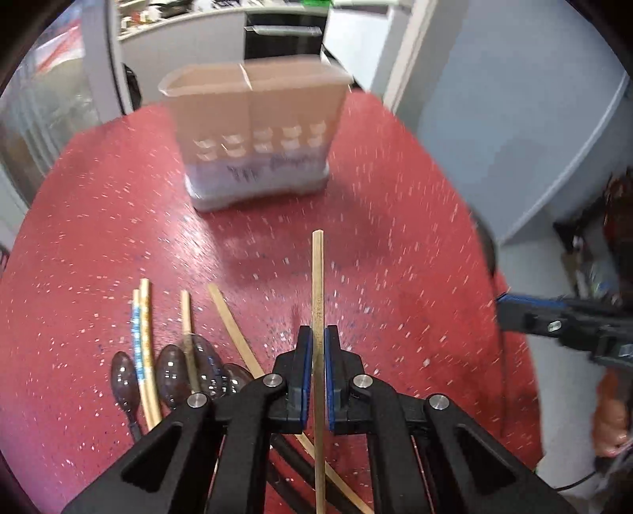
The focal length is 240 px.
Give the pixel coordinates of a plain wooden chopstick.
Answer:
(317, 284)

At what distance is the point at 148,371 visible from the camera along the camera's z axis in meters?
0.13

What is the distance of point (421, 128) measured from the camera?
434 millimetres

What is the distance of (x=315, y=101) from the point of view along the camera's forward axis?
145mm

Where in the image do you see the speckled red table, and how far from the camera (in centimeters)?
[395,276], 20.7 centimeters

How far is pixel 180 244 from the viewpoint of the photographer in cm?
18.9

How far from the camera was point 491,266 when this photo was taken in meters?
0.23

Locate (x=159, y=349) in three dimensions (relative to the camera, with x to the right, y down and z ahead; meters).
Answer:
(-0.119, 0.059, 0.146)

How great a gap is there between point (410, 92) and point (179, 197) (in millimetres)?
444

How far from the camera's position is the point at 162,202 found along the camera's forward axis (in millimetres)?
208

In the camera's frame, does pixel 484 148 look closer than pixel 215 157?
No

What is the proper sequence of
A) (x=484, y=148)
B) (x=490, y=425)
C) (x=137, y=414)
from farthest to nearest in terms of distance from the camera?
(x=484, y=148)
(x=490, y=425)
(x=137, y=414)

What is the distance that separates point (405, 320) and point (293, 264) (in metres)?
0.10

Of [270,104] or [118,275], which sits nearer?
[270,104]

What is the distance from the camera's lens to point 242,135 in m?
0.15

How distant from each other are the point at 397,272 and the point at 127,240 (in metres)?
0.26

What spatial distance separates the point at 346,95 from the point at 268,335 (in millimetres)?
187

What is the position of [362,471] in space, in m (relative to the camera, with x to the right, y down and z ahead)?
(0.031, 0.143, 0.127)

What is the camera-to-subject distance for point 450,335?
18.7cm
